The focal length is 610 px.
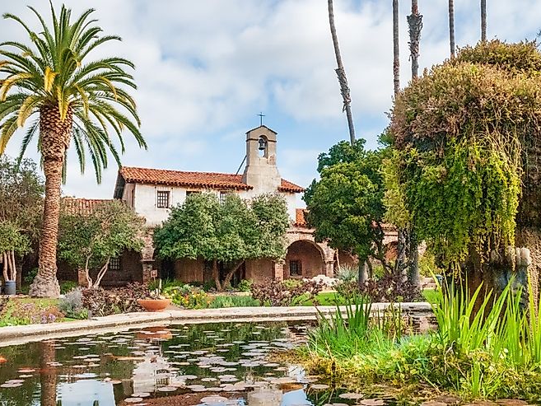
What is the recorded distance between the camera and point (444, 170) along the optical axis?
584cm

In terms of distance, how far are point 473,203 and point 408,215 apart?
0.82 meters

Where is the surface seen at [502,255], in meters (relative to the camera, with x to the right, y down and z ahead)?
(2.21, 0.50, 5.78)

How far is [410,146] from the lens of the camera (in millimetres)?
6279

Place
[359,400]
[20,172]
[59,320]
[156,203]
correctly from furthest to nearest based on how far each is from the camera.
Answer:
1. [156,203]
2. [20,172]
3. [59,320]
4. [359,400]

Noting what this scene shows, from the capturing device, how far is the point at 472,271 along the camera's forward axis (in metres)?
6.16

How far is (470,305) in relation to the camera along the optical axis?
4.77 m

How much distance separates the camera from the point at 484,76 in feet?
19.4

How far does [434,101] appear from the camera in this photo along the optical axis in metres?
6.00

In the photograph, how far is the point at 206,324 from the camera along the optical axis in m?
11.6

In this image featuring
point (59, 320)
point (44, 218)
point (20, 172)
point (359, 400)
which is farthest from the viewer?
point (20, 172)

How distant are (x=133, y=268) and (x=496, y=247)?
27495 millimetres

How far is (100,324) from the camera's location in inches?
418

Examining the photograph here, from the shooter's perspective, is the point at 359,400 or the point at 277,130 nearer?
the point at 359,400

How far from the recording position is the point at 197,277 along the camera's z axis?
3078 centimetres

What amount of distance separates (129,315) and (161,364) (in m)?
5.72

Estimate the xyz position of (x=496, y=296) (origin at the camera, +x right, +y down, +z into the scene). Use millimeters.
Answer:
(2158, 890, 5814)

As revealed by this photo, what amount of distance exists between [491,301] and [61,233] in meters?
22.8

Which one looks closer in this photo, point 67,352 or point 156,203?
point 67,352

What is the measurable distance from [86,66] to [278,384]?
1737cm

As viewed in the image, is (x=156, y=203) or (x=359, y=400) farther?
(x=156, y=203)

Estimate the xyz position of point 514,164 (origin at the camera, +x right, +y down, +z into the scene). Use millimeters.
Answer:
(2294, -364, 5715)

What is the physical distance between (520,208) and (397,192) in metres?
1.22
